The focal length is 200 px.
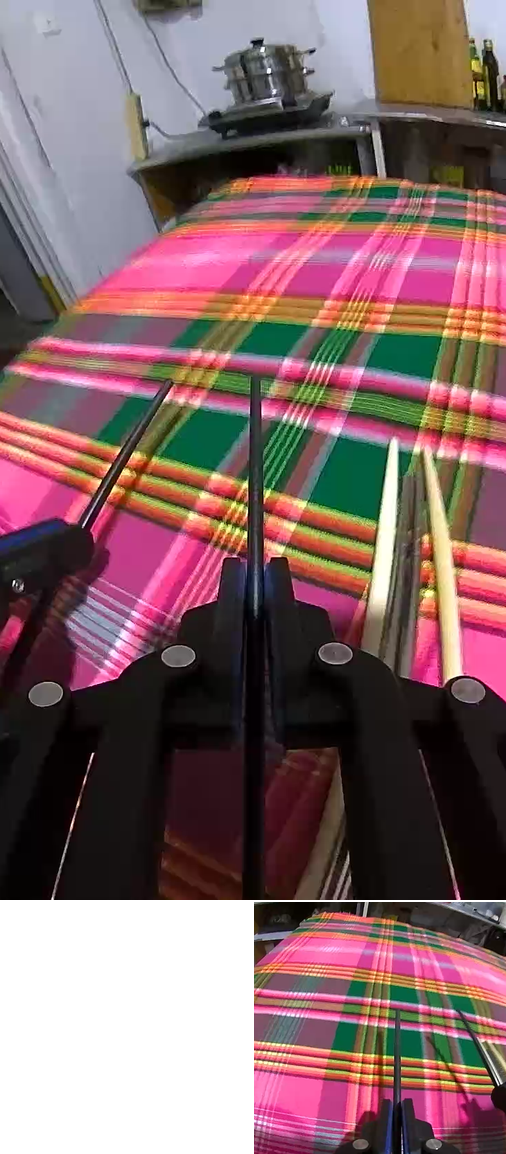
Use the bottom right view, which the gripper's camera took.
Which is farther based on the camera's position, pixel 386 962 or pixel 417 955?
pixel 417 955

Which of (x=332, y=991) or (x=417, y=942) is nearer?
(x=332, y=991)

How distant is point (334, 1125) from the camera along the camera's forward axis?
0.125 m

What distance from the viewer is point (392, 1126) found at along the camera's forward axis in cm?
9.6

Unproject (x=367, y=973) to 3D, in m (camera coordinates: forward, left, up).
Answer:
(0.262, 0.018, 0.073)

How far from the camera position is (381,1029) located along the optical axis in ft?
0.639

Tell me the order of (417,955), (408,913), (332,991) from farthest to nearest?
(408,913)
(417,955)
(332,991)

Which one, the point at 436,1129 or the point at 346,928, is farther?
the point at 346,928

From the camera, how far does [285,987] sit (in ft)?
0.727

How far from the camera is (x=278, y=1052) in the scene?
159 millimetres

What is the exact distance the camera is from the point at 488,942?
55.43 inches

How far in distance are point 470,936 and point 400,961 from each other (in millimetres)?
1379

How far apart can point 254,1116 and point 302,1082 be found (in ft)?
0.158

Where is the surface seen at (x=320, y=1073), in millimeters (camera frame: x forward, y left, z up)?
(152, 48, -35)

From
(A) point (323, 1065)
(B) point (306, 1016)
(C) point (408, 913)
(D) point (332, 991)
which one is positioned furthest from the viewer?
(C) point (408, 913)

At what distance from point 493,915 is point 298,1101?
1.529 metres

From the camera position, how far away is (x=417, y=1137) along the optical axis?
7.7 cm

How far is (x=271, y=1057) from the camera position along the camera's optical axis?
0.154m

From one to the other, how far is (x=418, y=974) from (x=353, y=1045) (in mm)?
160

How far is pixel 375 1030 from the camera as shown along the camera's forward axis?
0.192 meters

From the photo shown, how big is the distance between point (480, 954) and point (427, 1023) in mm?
341

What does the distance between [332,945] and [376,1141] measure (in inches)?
12.56

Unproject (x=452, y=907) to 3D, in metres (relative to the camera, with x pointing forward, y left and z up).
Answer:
(0.976, -0.406, 0.735)
